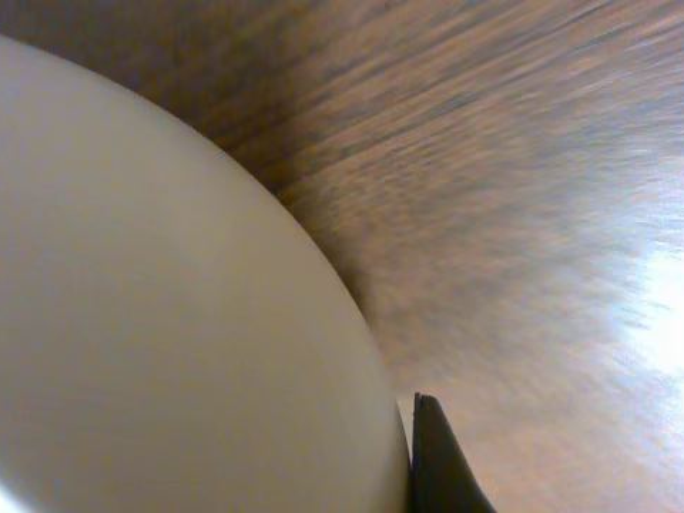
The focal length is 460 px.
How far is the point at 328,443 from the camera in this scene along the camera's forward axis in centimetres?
6.2

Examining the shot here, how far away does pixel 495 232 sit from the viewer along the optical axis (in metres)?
0.099

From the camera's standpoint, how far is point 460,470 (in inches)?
2.56

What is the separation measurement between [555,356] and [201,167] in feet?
0.298

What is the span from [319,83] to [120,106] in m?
0.039

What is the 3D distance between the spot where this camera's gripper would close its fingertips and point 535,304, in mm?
45

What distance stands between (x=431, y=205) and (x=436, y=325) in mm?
31

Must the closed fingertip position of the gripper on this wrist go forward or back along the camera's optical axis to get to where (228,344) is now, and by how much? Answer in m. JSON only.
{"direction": "back", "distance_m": 0.036}

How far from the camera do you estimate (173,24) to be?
3.75 inches

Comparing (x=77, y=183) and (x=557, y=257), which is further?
(x=557, y=257)

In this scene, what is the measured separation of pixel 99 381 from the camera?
0.051m

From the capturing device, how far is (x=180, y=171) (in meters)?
0.067

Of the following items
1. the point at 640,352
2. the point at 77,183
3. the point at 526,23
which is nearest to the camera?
the point at 77,183

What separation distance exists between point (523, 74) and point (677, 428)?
9.6 cm

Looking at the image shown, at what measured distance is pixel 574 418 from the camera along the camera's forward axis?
0.115 metres

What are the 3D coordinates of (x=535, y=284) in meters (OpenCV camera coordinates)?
(0.044, 0.006, 0.102)

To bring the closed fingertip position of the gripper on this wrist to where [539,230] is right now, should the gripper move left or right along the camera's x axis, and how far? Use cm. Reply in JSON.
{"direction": "right", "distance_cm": 3.5}

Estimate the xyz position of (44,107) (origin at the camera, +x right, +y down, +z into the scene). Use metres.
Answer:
(-0.039, -0.020, 0.063)

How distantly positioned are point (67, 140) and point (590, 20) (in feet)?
0.284

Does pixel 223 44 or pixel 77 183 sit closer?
pixel 77 183

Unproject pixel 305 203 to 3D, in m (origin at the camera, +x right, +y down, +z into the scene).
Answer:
(-0.008, -0.012, 0.105)

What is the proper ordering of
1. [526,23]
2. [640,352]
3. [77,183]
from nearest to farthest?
[77,183], [526,23], [640,352]

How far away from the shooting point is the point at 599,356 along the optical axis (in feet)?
0.349

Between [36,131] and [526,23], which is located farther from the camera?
[526,23]

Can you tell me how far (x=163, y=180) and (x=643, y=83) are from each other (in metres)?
0.085

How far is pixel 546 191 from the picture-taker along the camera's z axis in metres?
0.093

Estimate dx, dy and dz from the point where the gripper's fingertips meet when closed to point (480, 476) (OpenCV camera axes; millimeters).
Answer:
(32, 29, 35)
